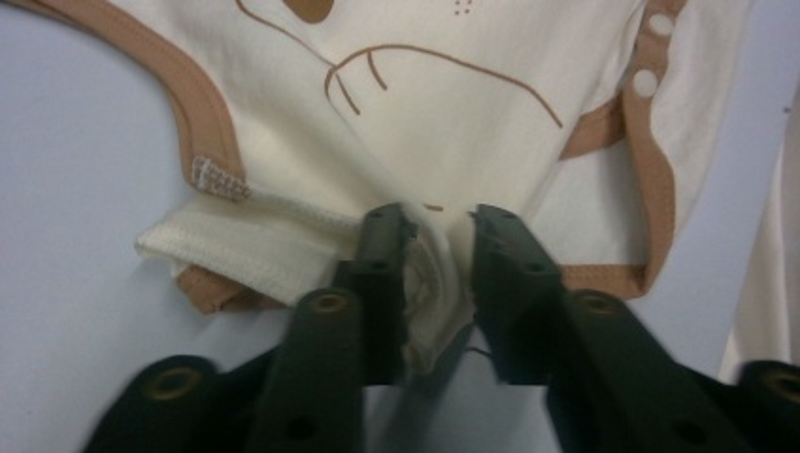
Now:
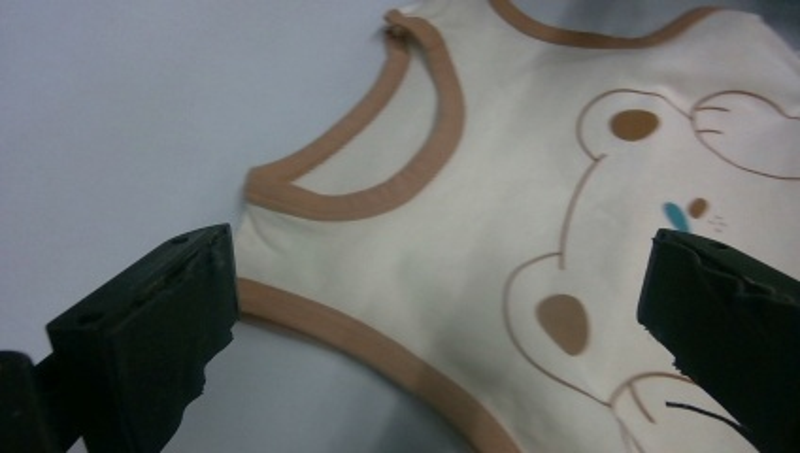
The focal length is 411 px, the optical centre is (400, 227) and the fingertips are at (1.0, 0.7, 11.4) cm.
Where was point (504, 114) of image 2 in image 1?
out of view
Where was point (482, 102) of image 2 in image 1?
out of view
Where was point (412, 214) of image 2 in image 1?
out of view
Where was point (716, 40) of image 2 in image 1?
out of view
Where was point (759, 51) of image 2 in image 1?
out of view
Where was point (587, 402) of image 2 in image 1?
[300, 52]
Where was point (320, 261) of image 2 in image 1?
out of view
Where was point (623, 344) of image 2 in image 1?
[370, 17]
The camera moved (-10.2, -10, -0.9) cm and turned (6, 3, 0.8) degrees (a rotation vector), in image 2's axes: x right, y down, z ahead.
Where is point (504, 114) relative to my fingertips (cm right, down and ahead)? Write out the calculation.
Same point in image 1: out of view, so can't triangulate
Depth ≈ 19.8 cm
Right of the camera = (x - centre x) · depth / focal length = (504 - 400) · 19.8 / 411 = 5.0 cm
Down from the camera = (y - centre y) · depth / focal length = (114 - 227) · 19.8 / 411 = -5.4 cm
From the fingertips = (right, down, depth) - fingertips = (5.0, -5.4, 19.8) - (1.0, 0.7, 11.4) = (4.0, -6.1, 8.4) cm
If I closed now, would that point be between the fingertips? no
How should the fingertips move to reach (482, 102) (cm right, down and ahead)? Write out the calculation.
Same point in image 1: out of view, so can't triangulate
Depth ≈ 20.0 cm
Right of the camera = (x - centre x) · depth / focal length = (482 - 400) · 20.0 / 411 = 4.0 cm
Down from the camera = (y - centre y) · depth / focal length = (102 - 227) · 20.0 / 411 = -6.1 cm
From the fingertips = (right, down, depth) - fingertips = (4.0, -6.1, 20.0) - (1.0, 0.7, 11.4) = (3.0, -6.8, 8.6) cm
If I closed now, would that point be between the fingertips? no
